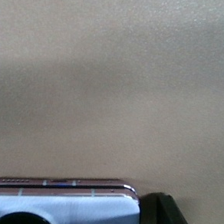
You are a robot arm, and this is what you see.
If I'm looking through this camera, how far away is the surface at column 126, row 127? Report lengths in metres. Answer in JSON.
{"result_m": 0.137}
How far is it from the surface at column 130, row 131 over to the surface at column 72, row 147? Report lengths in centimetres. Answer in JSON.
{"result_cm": 2.7}
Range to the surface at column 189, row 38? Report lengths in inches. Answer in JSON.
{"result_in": 5.2}
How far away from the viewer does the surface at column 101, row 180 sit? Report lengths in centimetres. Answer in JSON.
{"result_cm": 14.1}
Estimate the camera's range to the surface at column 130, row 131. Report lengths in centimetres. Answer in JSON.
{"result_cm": 13.8}
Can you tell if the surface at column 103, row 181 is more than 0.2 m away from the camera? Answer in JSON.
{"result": false}
